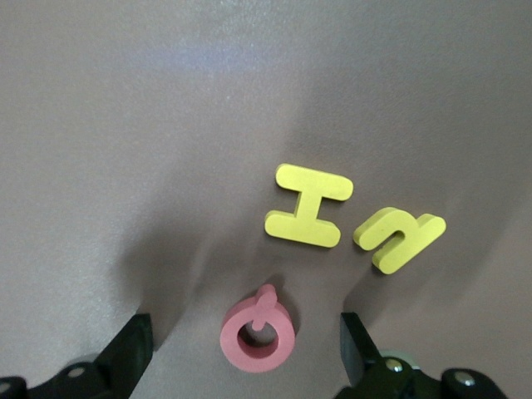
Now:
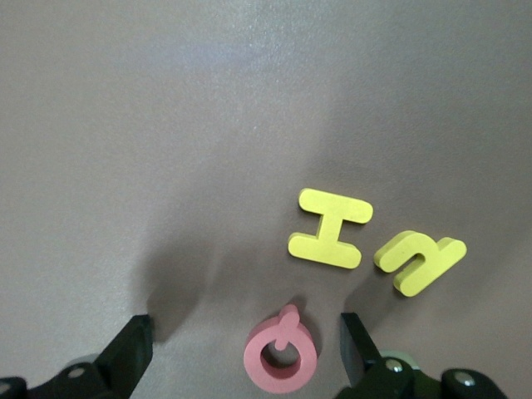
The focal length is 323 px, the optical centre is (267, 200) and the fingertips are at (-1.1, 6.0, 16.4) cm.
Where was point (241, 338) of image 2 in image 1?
[217, 319]
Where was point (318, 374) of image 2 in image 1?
[296, 352]
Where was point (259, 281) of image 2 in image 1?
[236, 261]
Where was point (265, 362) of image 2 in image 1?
[242, 343]
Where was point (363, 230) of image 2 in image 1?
[343, 207]
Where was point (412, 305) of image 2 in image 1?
[391, 282]
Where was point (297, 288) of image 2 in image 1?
[274, 268]
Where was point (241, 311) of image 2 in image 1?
[218, 292]
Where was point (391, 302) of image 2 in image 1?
[369, 280]
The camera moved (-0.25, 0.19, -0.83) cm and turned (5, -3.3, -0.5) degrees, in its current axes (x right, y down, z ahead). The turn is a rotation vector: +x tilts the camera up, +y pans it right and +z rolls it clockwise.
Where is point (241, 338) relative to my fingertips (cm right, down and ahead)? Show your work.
Same point in image 1: (217, 319)
Lens distortion: small
Without the rotation = (217, 319) rotated by (-5, 3.3, 0.5) degrees = (233, 351)
Shift in y = 351 - 338 = 13 px
Pixels from centre = 351 - 200 = 151 px
Depth = (focal length × move down - pixels from centre × move ahead) / shift = (323 × 0.19 - 151 × (-0.83)) / 13 = (61.37 - (-125.33)) / 13 = 186.7 / 13 = 14.4 cm
Right of the camera = (x - centre x) × depth / focal length = (241 - 267) × 14.4 / 323 = -1.2 cm
Down from the camera = (y - centre y) × depth / focal length = (338 - 200) × 14.4 / 323 = 6.2 cm
From the fingertips = (right, down, depth) - fingertips = (-1.2, 6.2, 14.4) - (-1.1, 6.0, 16.4) = (-0.1, 0.2, -2.0) cm
Between the fingers? yes
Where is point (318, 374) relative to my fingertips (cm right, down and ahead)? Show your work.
Same point in image 1: (296, 352)
Lens distortion: small, but the shift is too small to rely on once the turn is undone
Depth ≈ 15.0 cm
Right of the camera = (x - centre x) × depth / focal length = (318 - 267) × 15.0 / 323 = 2.4 cm
Down from the camera = (y - centre y) × depth / focal length = (374 - 200) × 15.0 / 323 = 8.1 cm
From the fingertips = (right, down, depth) - fingertips = (2.4, 8.1, 15.0) - (-1.1, 6.0, 16.4) = (3.5, 2.1, -1.4) cm
Between the fingers? no
